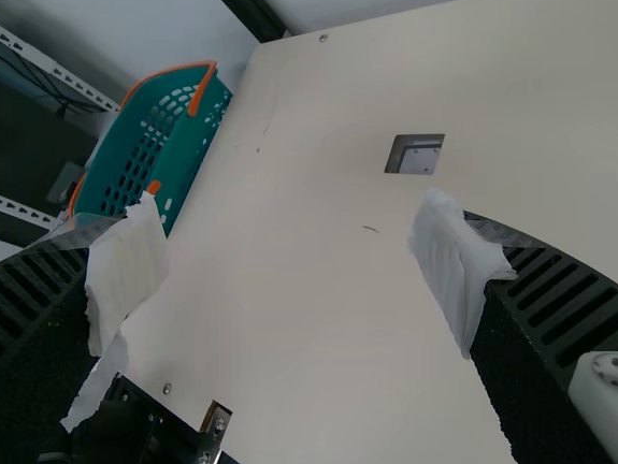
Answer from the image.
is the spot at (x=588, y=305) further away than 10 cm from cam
no
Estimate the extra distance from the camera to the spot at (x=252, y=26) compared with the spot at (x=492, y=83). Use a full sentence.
Compared with the spot at (x=492, y=83), the spot at (x=252, y=26) is farther from the lens by 28.7 cm.
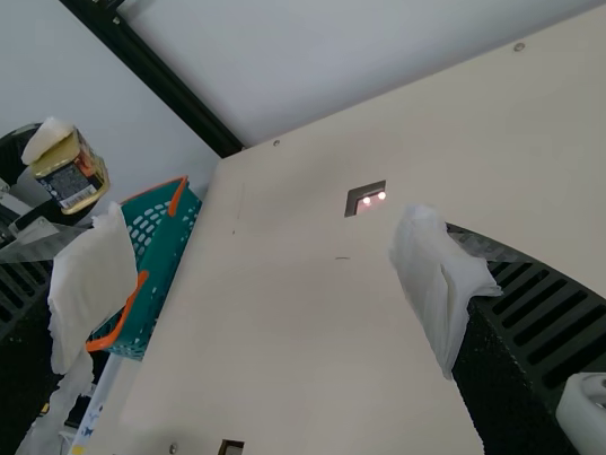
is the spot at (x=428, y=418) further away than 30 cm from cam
yes
